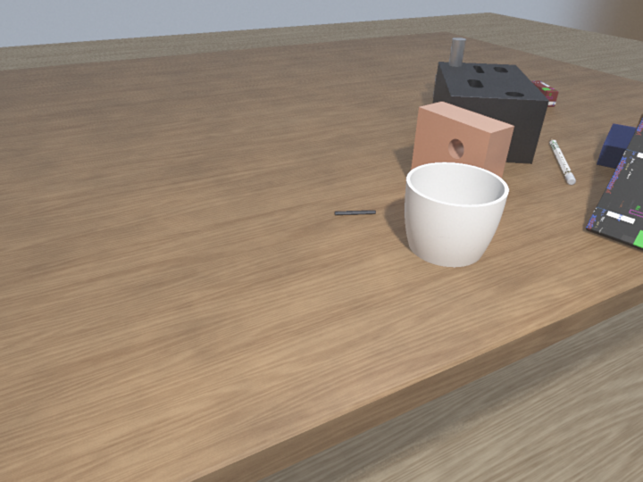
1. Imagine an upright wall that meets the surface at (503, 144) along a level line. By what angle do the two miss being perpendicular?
about 90 degrees
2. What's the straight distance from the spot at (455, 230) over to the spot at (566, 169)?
about 26 cm
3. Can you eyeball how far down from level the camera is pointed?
about 33 degrees
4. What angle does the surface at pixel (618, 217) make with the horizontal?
about 51 degrees
